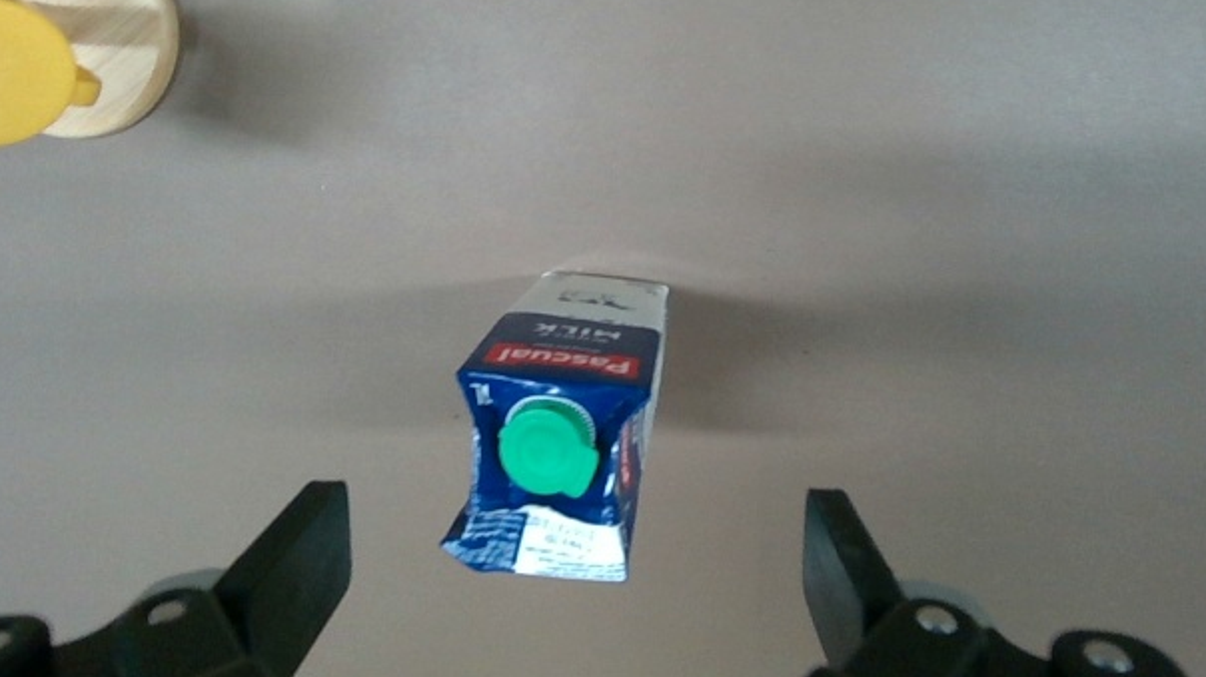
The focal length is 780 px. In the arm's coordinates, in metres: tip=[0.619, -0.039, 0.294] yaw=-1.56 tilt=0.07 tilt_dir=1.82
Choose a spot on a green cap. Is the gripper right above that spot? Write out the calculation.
Green cap: pixel (558, 430)
Spot straight below the gripper: (623, 366)
Error right in the picture: about -0.020 m
Error up in the picture: about -0.015 m
Picture right, in the arm's axes = (cos(yaw), sin(yaw)) = (cos(-1.56), sin(-1.56)) = (0.011, -1.000)
Picture up, in the arm's axes = (-sin(yaw), cos(yaw)) = (1.000, 0.011)
Move = error right * picture right + error up * picture up = -0.020 * (0.011, -1.000) + (-0.015) * (1.000, 0.011) = (-0.015, 0.020) m
New position = tip + move = (0.619, -0.039) + (-0.015, 0.020) = (0.604, -0.019) m
Length of the move = sqrt((-0.015)^2 + 0.020^2) = 0.025 m
Lined up (within 0.02 m)? 0.025 >= 0.02, so no
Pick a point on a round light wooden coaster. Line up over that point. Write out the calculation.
Round light wooden coaster: pixel (126, 32)
Spot straight below the gripper: (623, 366)
Error right in the picture: about -0.298 m
Error up in the picture: about 0.156 m
Picture right, in the arm's axes = (cos(yaw), sin(yaw)) = (cos(-1.56), sin(-1.56)) = (0.011, -1.000)
Picture up, in the arm's axes = (-sin(yaw), cos(yaw)) = (1.000, 0.011)
Move = error right * picture right + error up * picture up = -0.298 * (0.011, -1.000) + 0.156 * (1.000, 0.011) = (0.153, 0.300) m
New position = tip + move = (0.619, -0.039) + (0.153, 0.300) = (0.772, 0.261) m
Length of the move = sqrt(0.153^2 + 0.300^2) = 0.337 m
Lined up before the move (within 0.02 m)? 0.337 >= 0.02, so no
